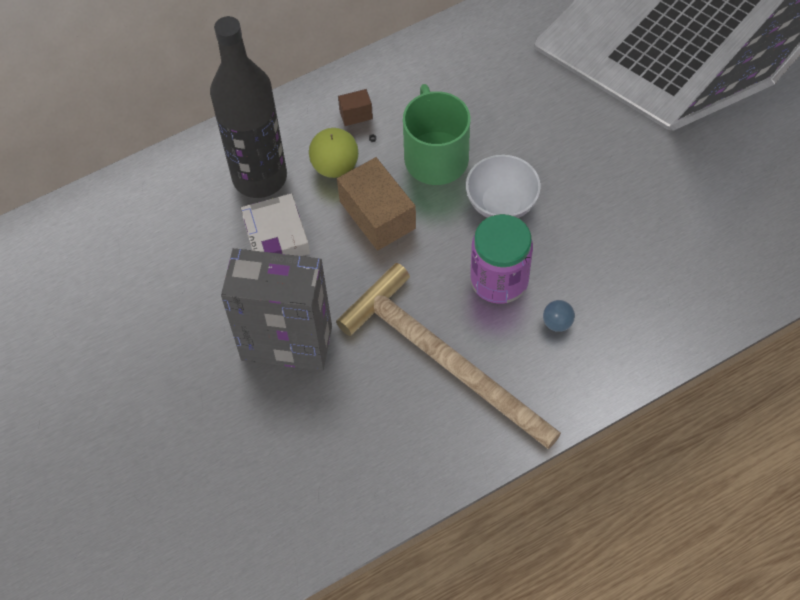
(1) Say which is nearer to the lens: the mug seen at 436,127 or the spot at pixel 258,287. Reply in plain English.
Solution: That's the spot at pixel 258,287.
(2) Say which is nearer to the lens: the spot at pixel 190,75 or the block seen at 355,107. Reply in plain English.
Solution: That's the block seen at 355,107.
(3) Say which is nearer to the lens: the box seen at 377,203 or the spot at pixel 514,492. Reply in plain English.
Solution: That's the box seen at 377,203.
(4) Say which is nearer to the lens: the spot at pixel 203,41 or the spot at pixel 333,493. Reply in plain English.
Solution: That's the spot at pixel 333,493.
(5) Say which is nearer to the lens: the spot at pixel 262,178 or the spot at pixel 310,292. Reply in plain English.
Solution: That's the spot at pixel 310,292.
(6) What is the Euclidean distance between the block seen at 355,107 and the mug seen at 436,127? Reply in plain English.
Solution: They're about 0.11m apart.
